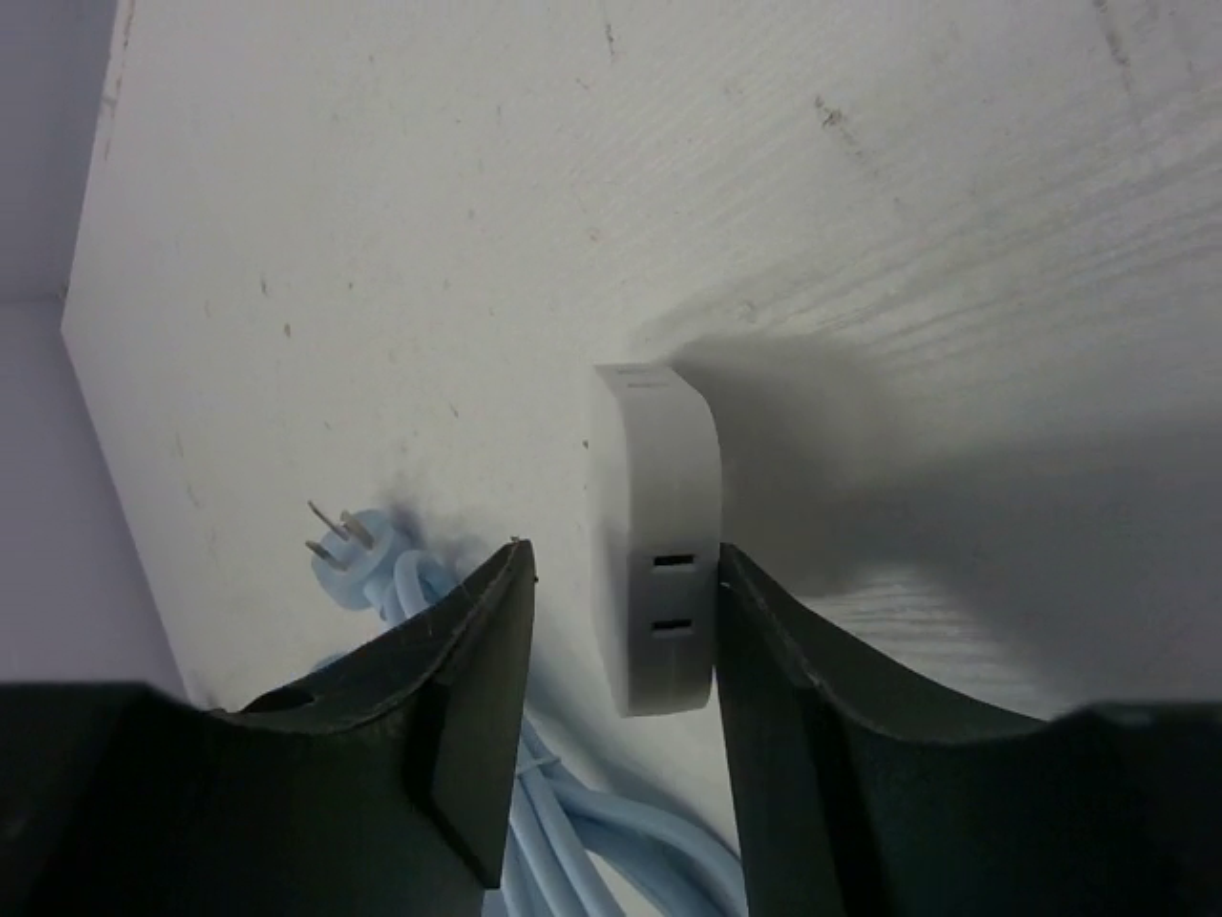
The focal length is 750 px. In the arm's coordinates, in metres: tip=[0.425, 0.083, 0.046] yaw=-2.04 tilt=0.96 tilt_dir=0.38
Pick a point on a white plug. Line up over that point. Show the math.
White plug: at (659, 545)
Going straight down, the gripper lands at: (619, 560)
Error right in the picture: about 0.015 m
Error up in the picture: about 0.010 m
Picture right, in the arm's axes = (cos(yaw), sin(yaw)) = (cos(-2.04), sin(-2.04)) = (-0.452, -0.892)
Picture up, in the arm's axes = (-sin(yaw), cos(yaw)) = (0.892, -0.452)
Move = error right * picture right + error up * picture up = 0.015 * (-0.452, -0.892) + 0.010 * (0.892, -0.452) = (0.002, -0.018) m
Goal = tip + move = (0.425, 0.083) + (0.002, -0.018) = (0.427, 0.065) m
Length of the move = sqrt(0.002^2 + (-0.018)^2) = 0.018 m
Lined up before moving (within 0.02 m)? 0.018 < 0.02, so yes
